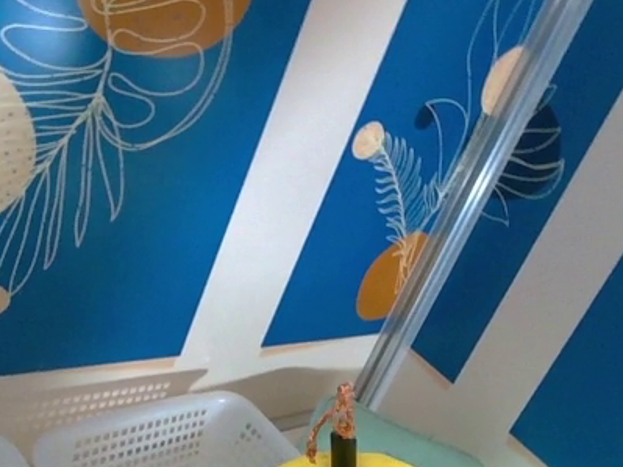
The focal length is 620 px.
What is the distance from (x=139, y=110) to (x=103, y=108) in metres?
0.032

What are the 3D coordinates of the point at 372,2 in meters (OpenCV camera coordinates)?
(0.064, -0.241, 0.648)

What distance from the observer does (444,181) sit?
89.4cm

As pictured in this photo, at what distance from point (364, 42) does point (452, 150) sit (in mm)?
258

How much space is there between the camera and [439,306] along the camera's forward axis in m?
0.967

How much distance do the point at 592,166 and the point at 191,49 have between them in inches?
21.67

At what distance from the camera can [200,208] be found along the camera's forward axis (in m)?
0.646

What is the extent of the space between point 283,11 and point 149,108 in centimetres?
15.7

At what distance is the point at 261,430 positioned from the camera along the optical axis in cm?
71.2

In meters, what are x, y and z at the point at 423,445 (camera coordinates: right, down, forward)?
(0.154, 0.290, 0.820)

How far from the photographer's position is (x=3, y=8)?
17.65 inches

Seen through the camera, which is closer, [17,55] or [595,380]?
[17,55]

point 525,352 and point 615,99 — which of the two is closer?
point 615,99

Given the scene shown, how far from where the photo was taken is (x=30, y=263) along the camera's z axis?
0.559 metres

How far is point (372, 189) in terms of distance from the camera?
31.62 inches

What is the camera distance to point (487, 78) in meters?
0.833

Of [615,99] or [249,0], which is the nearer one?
[249,0]

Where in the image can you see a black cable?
[339,459]
